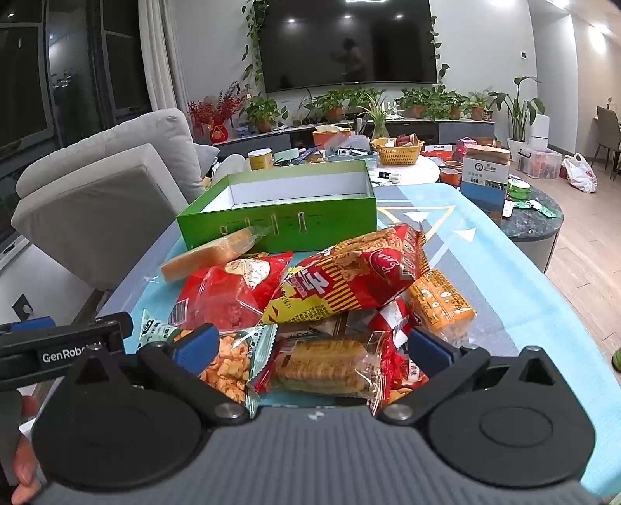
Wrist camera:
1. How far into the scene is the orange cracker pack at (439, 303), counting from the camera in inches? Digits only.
8.8
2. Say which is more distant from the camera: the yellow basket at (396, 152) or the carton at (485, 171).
yellow basket
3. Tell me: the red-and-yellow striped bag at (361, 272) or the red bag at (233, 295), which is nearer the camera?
red-and-yellow striped bag
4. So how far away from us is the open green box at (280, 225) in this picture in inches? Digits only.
14.0
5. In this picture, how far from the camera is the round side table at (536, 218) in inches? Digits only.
29.4
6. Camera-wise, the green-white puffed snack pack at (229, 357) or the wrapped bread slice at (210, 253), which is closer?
green-white puffed snack pack
